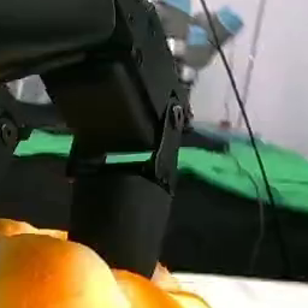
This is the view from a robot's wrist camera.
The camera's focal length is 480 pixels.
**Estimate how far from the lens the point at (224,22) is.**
4.2 ft

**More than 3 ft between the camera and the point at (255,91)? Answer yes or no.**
yes

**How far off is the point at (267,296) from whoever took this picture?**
1.6 ft

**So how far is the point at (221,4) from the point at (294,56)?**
1.3 ft

